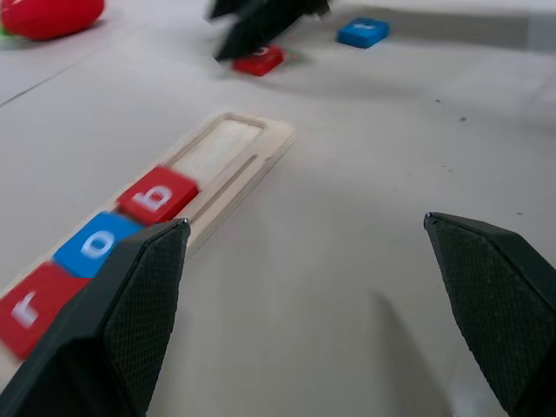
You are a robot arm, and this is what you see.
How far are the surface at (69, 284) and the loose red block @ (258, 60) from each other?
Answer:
7.6 inches
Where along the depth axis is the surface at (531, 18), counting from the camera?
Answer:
10.3 inches
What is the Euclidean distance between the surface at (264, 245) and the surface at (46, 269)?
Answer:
3.6 inches
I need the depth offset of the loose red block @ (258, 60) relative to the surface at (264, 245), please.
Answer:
3.9 inches
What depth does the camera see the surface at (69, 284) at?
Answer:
5.4 inches
